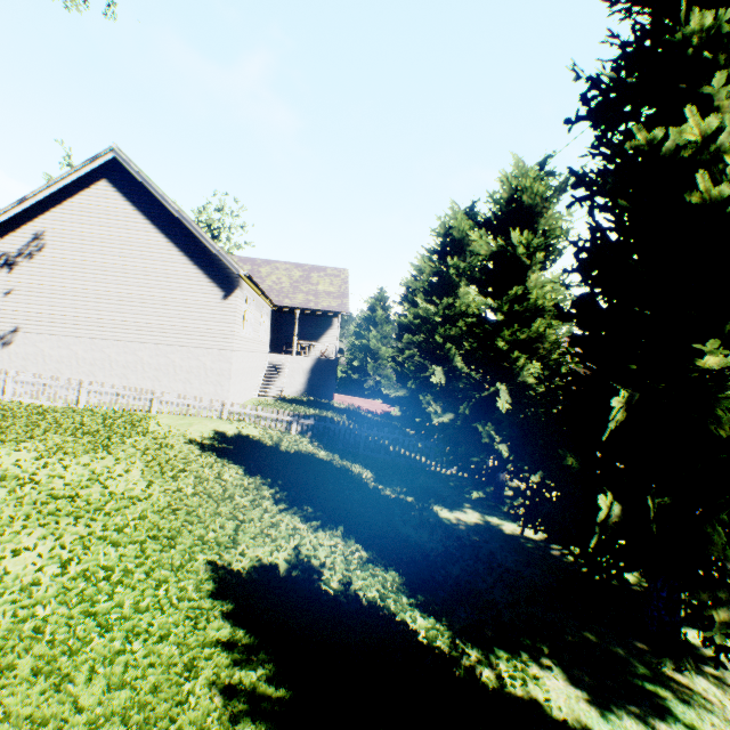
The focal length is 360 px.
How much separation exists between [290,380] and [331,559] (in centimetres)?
2057

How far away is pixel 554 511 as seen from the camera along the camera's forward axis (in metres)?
5.28

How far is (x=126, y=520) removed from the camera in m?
5.90

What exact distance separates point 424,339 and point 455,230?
4.74 metres

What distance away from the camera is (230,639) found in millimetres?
4117

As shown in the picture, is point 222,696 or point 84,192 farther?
point 84,192

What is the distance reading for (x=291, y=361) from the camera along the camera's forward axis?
2606 centimetres

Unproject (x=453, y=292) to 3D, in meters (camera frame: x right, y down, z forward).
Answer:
(3.97, -3.25, 16.38)

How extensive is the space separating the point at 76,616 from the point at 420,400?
13580mm

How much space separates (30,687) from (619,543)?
6.48 metres

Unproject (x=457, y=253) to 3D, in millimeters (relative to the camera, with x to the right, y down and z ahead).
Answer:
(4206, -5032, 16516)

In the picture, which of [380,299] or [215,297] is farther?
[380,299]

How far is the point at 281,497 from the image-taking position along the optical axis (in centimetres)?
803

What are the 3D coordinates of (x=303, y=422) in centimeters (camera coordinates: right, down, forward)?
(-246, 233, 1474)

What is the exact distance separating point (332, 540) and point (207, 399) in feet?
29.7

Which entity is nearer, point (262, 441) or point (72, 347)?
point (262, 441)

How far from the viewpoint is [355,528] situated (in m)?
7.40

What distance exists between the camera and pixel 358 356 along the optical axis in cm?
4516

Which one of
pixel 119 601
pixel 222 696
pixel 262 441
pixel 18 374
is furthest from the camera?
pixel 18 374

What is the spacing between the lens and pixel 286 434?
45.0ft

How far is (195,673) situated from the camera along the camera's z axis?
3623mm

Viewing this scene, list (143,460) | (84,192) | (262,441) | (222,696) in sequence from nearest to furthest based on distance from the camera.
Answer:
(222,696) < (143,460) < (262,441) < (84,192)

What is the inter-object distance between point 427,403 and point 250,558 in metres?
10.5
